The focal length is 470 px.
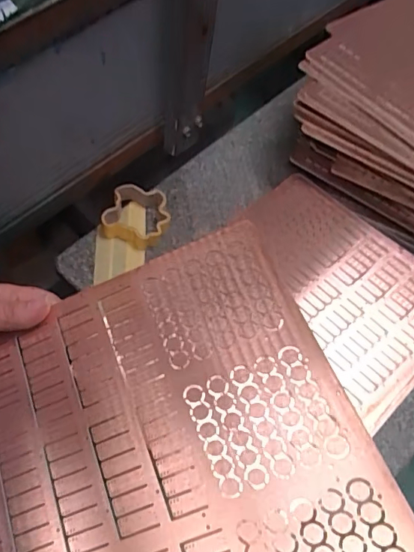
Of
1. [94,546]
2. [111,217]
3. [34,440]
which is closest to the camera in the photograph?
[94,546]

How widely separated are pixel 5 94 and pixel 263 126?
1.281 feet

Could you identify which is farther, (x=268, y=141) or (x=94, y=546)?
(x=268, y=141)

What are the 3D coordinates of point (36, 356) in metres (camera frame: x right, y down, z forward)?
(-0.111, 0.054, 0.290)

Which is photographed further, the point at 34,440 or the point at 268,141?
the point at 268,141

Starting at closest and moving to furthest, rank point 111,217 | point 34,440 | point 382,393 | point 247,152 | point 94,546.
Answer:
point 94,546, point 34,440, point 382,393, point 111,217, point 247,152

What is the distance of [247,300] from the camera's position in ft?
0.966

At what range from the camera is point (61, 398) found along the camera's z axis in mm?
271

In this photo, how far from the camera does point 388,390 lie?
0.463 meters

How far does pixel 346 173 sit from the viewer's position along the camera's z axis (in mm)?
592

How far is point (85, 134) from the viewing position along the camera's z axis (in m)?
0.493

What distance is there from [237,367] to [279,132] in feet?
1.606

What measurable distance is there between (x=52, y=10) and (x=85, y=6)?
0.032 m

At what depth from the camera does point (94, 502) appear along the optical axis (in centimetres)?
23.7

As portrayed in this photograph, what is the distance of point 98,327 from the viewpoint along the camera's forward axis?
29.6 centimetres

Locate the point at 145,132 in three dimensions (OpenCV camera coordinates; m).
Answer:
(-0.072, -0.143, 0.554)

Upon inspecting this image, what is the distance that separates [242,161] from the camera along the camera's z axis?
663 mm

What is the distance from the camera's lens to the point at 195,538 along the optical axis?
0.221 metres

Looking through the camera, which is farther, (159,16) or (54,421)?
(159,16)

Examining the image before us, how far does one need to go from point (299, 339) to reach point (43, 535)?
18.3cm

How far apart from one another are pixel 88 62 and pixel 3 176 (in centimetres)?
11.9

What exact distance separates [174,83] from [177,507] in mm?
421

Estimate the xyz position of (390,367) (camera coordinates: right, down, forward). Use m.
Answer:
(0.173, 0.095, 0.474)
